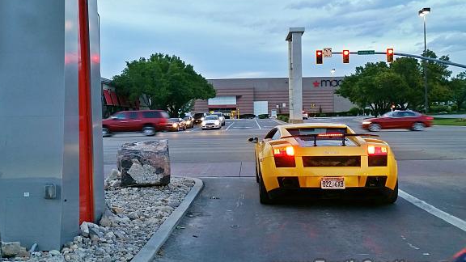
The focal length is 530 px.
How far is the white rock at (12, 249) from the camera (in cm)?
569.5
